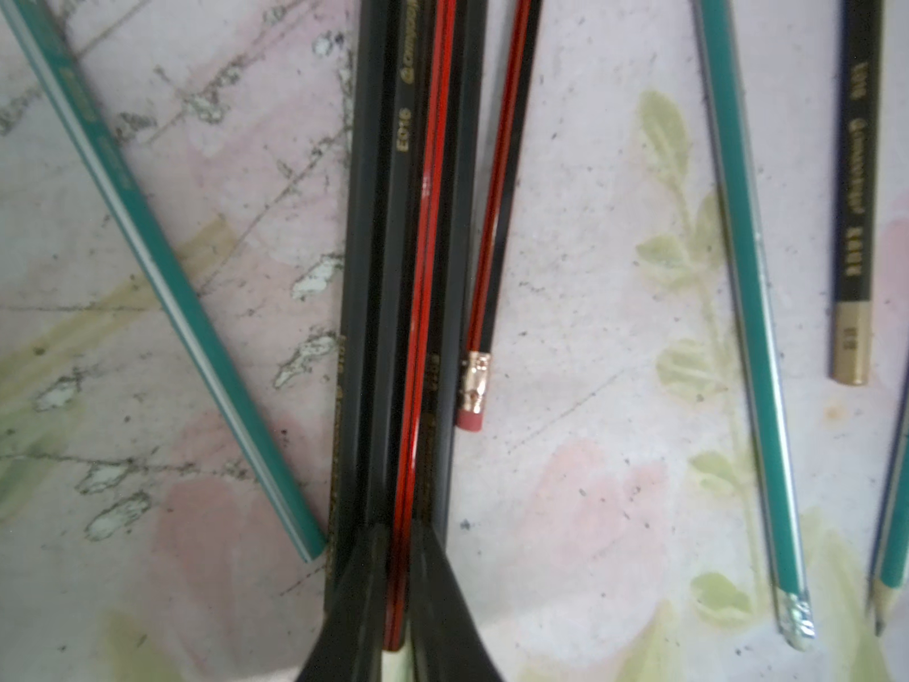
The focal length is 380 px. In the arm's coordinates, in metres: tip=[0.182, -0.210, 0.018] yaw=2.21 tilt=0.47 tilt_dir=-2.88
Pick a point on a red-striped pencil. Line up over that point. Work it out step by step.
Red-striped pencil: pixel (426, 235)
Going straight down, the gripper lands at: (397, 547)
Error right in the picture ≈ 0.008 m
Error up in the picture ≈ 0.073 m
Picture right, in the arm's axes = (cos(yaw), sin(yaw)) = (cos(2.21), sin(2.21)) = (-0.597, 0.803)
Picture up, in the arm's axes = (-sin(yaw), cos(yaw)) = (-0.803, -0.597)
Move = error right × picture right + error up × picture up = 0.008 × (-0.597, 0.803) + 0.073 × (-0.803, -0.597) = (-0.063, -0.037) m
Goal = tip + move = (0.182, -0.210) + (-0.063, -0.037) = (0.119, -0.247) m
Distance to move = √((-0.063)² + (-0.037)²) = 0.073 m
Already lined up (within 0.02 m)? 0.073 ≥ 0.02, so no
